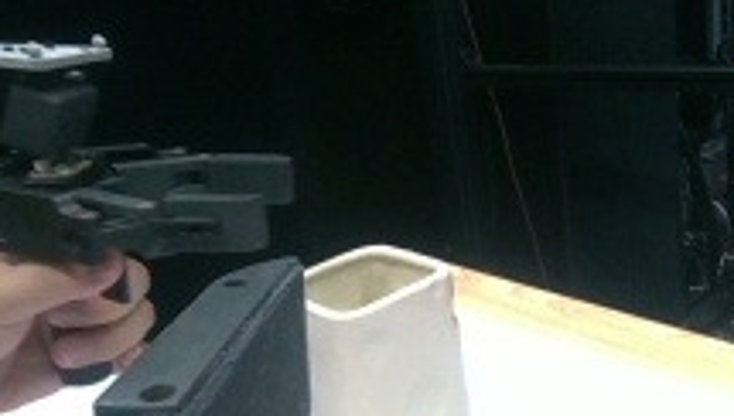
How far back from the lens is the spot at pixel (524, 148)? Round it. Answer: 164 cm
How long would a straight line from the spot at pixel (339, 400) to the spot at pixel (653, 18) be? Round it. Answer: 140 cm
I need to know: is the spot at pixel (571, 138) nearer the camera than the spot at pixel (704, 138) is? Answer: Yep
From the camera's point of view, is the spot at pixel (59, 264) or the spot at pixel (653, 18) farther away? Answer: The spot at pixel (653, 18)
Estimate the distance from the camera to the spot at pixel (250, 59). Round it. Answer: 151 cm
